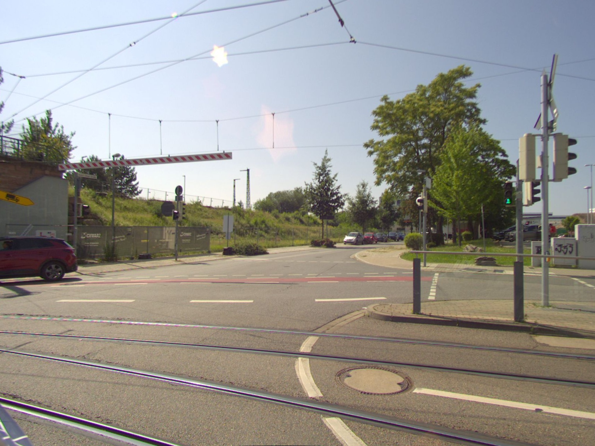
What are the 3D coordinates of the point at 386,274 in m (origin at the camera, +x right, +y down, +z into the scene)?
(3.16, 1.77, 13.32)

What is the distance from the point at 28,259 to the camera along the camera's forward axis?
12257mm

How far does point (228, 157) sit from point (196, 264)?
8870 millimetres

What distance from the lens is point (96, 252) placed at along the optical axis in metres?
20.0

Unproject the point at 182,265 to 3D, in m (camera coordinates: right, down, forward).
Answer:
(-6.19, 2.24, 19.65)

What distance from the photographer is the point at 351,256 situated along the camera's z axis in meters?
24.3

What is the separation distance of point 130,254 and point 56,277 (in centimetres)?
923

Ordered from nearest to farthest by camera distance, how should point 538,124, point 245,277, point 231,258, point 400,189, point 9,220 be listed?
1. point 538,124
2. point 245,277
3. point 9,220
4. point 231,258
5. point 400,189

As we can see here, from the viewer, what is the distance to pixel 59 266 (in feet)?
42.1

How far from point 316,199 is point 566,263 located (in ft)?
87.1

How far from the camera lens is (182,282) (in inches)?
475

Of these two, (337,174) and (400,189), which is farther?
(337,174)

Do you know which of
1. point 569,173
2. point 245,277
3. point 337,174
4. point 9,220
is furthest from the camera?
point 337,174

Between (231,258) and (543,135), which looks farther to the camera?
(231,258)

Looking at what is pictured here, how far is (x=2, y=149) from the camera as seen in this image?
19684 mm

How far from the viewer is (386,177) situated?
31666 mm

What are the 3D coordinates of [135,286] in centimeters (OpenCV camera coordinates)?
(-479, 184, 1085)

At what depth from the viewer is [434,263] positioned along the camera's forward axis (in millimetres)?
16452

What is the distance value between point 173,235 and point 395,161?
882 inches

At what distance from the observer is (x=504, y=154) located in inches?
1729

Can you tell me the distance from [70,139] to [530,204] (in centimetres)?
4039

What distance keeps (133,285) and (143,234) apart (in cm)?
1264

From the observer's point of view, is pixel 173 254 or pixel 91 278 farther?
pixel 173 254
